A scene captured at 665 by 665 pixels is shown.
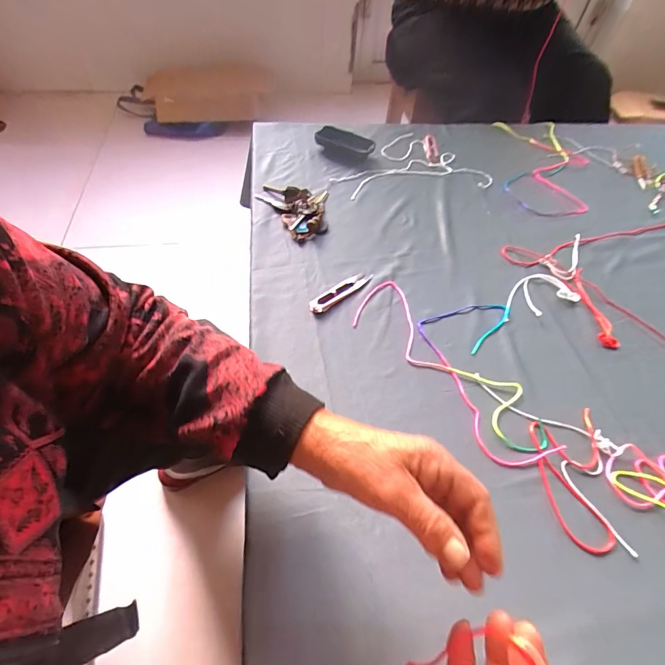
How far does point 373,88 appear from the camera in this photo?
208.5 cm

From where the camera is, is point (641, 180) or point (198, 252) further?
point (198, 252)

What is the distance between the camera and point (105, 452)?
0.38 meters

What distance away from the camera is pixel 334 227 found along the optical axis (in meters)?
0.61

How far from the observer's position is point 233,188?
1.44 meters

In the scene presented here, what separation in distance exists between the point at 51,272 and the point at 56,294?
1.5 cm

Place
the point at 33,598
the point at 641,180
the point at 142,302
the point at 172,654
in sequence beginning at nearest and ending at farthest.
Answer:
the point at 33,598
the point at 142,302
the point at 172,654
the point at 641,180

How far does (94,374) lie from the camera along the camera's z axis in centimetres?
27.9

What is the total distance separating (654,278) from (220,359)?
2.152 ft

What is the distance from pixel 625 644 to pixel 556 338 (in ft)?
1.03

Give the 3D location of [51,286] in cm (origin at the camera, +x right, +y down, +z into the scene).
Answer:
(-17.6, -2.9, 23.9)

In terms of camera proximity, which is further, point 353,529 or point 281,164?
point 281,164

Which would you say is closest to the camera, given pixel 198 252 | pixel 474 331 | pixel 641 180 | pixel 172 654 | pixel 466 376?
pixel 466 376

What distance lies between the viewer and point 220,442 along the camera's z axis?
0.29m

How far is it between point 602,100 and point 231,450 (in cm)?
140.8

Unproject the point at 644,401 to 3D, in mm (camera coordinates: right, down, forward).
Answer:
(371, 82, 454)

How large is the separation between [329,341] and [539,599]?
1.046 feet

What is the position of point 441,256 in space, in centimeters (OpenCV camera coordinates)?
(16.4, -11.5, 57.6)

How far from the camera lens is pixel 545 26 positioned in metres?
1.16

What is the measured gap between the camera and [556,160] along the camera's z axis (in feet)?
2.58

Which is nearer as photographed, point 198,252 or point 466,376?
point 466,376

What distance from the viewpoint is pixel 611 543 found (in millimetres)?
355

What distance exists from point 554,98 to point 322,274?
0.90 meters
